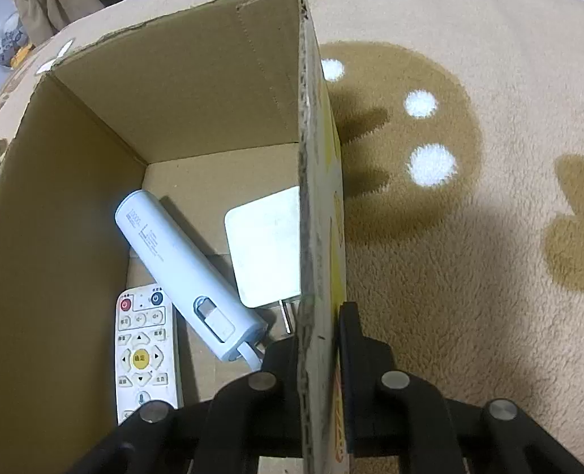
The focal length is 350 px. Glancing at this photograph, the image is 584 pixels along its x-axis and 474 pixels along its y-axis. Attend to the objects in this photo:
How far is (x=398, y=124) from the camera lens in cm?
19.3

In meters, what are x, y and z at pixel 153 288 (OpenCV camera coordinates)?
(-0.081, 0.031, 0.192)

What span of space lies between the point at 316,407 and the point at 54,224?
0.161 metres

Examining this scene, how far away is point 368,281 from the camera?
0.538 feet

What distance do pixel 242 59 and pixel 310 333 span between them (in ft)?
0.421

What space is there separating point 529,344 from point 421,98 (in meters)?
0.157

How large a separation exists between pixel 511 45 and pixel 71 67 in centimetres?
29.6

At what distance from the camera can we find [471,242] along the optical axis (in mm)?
157

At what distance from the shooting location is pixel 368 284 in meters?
0.164

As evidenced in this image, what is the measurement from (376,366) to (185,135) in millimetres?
175

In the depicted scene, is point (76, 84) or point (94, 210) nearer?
point (76, 84)

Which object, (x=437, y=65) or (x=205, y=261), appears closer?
(x=205, y=261)

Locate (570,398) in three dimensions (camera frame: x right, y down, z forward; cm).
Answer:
(13.0, 8.0, 11.4)

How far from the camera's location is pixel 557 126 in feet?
0.541

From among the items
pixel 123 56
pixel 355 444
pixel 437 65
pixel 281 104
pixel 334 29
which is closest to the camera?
pixel 355 444

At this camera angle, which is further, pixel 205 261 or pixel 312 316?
pixel 205 261

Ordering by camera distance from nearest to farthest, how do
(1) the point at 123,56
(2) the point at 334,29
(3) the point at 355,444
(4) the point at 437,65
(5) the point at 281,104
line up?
(3) the point at 355,444
(1) the point at 123,56
(5) the point at 281,104
(4) the point at 437,65
(2) the point at 334,29

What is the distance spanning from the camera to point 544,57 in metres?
0.187

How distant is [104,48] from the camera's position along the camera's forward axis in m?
0.133

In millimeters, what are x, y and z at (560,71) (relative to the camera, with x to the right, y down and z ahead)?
(196, -123, 179)

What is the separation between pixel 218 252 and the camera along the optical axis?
0.193 meters

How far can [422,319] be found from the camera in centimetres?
15.1

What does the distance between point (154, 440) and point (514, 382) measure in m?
0.149
